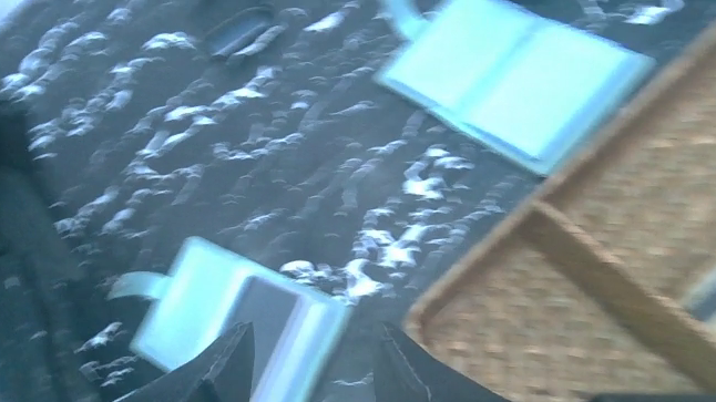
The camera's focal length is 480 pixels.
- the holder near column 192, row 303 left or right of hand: Left.
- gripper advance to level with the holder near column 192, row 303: 143 millimeters.
